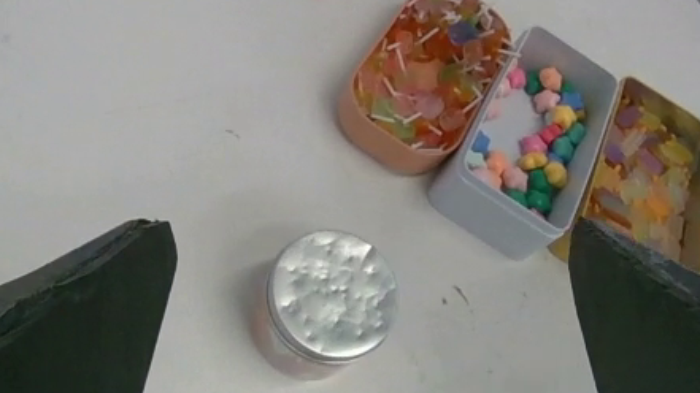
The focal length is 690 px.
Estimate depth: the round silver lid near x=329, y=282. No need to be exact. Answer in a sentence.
From where the picture was taken, the round silver lid near x=329, y=282 is about 43 centimeters away.
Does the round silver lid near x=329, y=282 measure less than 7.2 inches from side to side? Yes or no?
Yes.
